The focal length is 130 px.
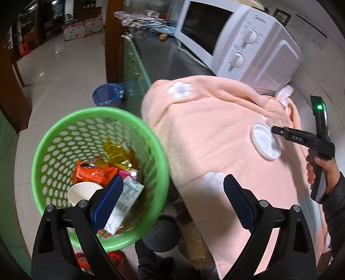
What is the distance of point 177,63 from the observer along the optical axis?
1.154ft

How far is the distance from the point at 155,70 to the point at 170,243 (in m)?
0.771

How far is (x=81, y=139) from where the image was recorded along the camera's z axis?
0.267m

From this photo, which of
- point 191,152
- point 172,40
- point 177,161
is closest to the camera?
point 191,152

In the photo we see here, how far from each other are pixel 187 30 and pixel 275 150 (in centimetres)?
51.5

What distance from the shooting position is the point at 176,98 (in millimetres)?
243

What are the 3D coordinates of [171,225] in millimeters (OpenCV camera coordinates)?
(-13, 461, 602)

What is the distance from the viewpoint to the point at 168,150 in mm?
247

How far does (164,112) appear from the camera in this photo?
247 mm

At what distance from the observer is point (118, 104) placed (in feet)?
3.006

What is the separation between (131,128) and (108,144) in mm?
100

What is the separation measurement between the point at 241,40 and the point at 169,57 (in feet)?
0.749

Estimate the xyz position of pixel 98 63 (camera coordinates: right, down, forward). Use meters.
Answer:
(-1.081, -1.087, 1.460)

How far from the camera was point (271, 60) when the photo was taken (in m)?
0.218

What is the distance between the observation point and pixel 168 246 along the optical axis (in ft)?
1.768

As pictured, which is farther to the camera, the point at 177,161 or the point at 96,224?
the point at 177,161

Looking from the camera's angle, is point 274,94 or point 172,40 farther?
point 172,40
